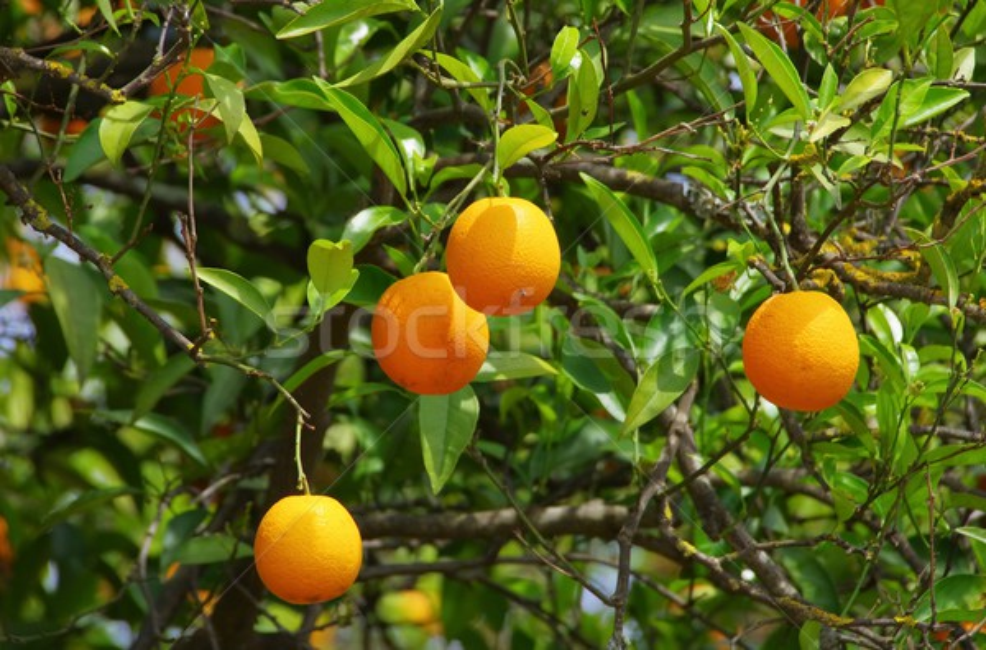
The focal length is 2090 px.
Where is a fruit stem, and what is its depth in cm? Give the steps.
Position in the image: (298, 455)
Edges: (298, 414), (304, 494)
Apparent size = √((304 - 298)² + (494 - 414)²) = 80 px
Physical size ≈ 5.0 cm
Depth = focal length × physical size / apparent size = 2090 × 5.0 / 80 = 130.6 cm
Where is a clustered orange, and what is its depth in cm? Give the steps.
Position in the image: (801, 350)
Edges: (778, 294), (825, 407)
Apparent size = √((825 - 778)² + (407 - 294)²) = 122 px
Physical size ≈ 7.1 cm
Depth = focal length × physical size / apparent size = 2090 × 7.1 / 122 = 121.6 cm
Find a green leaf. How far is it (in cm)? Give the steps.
Position in the image: (76, 309)
Edges: (63, 260), (87, 373)
Apparent size = √((87 - 63)² + (373 - 260)²) = 116 px
Physical size ≈ 8.8 cm
Depth = focal length × physical size / apparent size = 2090 × 8.8 / 116 = 158.6 cm
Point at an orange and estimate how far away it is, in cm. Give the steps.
Position in the image: (428, 335)
Edges: (393, 284), (462, 386)
Apparent size = √((462 - 393)² + (386 - 284)²) = 123 px
Physical size ≈ 7.3 cm
Depth = focal length × physical size / apparent size = 2090 × 7.3 / 123 = 124.0 cm
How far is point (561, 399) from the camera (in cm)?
164.7
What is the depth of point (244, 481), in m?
1.69
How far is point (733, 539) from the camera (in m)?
1.46
